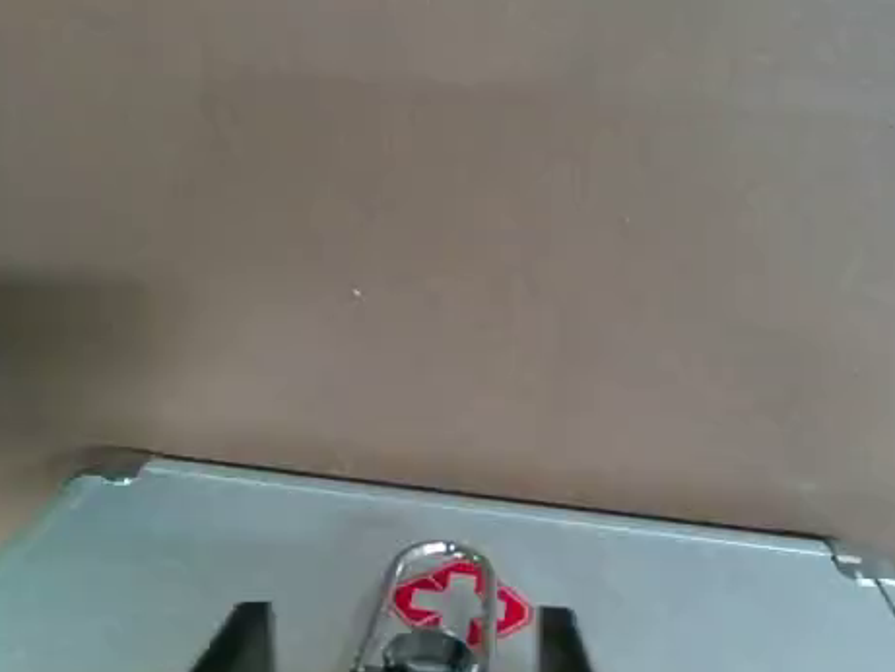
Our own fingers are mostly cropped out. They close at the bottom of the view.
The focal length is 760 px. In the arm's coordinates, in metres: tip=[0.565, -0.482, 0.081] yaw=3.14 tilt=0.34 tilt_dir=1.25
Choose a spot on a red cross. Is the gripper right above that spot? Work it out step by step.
Red cross: at (457, 604)
Going straight down, the gripper lands at: (406, 639)
Offset right in the image ≈ 0.009 m
Offset up in the image ≈ -0.008 m (measured parallel to the ground, though from here the point appears above the landing spot)
Image right, in the arm's axes = (cos(yaw), sin(yaw)) = (cos(3.14), sin(3.14)) = (-1.000, 0.002)
Image up, in the arm's axes = (-sin(yaw), cos(yaw)) = (-0.002, -1.000)
Move = offset right * image right + offset up * image up = 0.009 * (-1.000, 0.002) + (-0.008) * (-0.002, -1.000) = (-0.009, 0.008) m
Goal = tip + move = (0.565, -0.482) + (-0.009, 0.008) = (0.556, -0.474) m
Distance to move = sqrt((-0.009)^2 + 0.008^2) = 0.012 m
Lined up (within 0.02 m)? 0.012 < 0.02, so yes
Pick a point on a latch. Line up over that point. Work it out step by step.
Latch: at (424, 667)
Going straight down, the gripper lands at: (406, 639)
Offset right in the image ≈ 0.007 m
Offset up in the image ≈ 0.008 m (measured parallel to the ground, though from here the point appears below the landing spot)
Image right, in the arm's axes = (cos(yaw), sin(yaw)) = (cos(3.14), sin(3.14)) = (-1.000, 0.002)
Image up, in the arm's axes = (-sin(yaw), cos(yaw)) = (-0.002, -1.000)
Move = offset right * image right + offset up * image up = 0.007 * (-1.000, 0.002) + 0.008 * (-0.002, -1.000) = (-0.007, -0.008) m
Goal = tip + move = (0.565, -0.482) + (-0.007, -0.008) = (0.558, -0.490) m
Distance to move = sqrt((-0.007)^2 + (-0.008)^2) = 0.011 m
Lined up before moving (within 0.02 m)? 0.011 < 0.02, so yes
